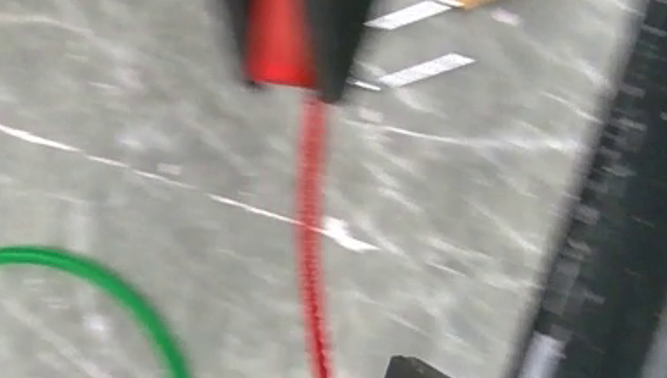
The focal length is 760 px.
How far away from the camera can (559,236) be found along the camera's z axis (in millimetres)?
490

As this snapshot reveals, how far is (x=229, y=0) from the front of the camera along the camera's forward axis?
0.199 metres

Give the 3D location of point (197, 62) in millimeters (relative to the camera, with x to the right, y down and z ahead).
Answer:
(-99, -91, 553)

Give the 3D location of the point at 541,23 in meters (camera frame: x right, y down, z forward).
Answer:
(0.129, -0.104, 0.533)

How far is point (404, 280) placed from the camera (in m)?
0.493

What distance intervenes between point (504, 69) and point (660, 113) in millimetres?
95

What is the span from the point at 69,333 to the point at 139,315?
2.22 inches

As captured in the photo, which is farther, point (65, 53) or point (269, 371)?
point (65, 53)

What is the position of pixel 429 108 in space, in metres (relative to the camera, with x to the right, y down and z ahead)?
(0.059, -0.051, 0.524)

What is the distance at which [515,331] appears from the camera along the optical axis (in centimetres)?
47.8

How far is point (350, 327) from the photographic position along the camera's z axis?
0.488m

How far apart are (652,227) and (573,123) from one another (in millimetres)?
79

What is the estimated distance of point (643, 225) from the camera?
0.486 m

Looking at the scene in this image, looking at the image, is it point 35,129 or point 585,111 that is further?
point 35,129

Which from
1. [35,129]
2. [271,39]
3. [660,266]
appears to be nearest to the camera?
[271,39]

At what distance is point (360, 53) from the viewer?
0.206 metres

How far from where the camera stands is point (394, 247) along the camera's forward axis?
50.0cm

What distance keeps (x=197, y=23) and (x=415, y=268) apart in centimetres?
23.7

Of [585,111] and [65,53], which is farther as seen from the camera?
[65,53]

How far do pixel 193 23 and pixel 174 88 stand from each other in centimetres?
5.1

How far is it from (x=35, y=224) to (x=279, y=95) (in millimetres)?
199

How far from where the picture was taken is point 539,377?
467 mm

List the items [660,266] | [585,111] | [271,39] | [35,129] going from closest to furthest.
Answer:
[271,39] < [660,266] < [585,111] < [35,129]
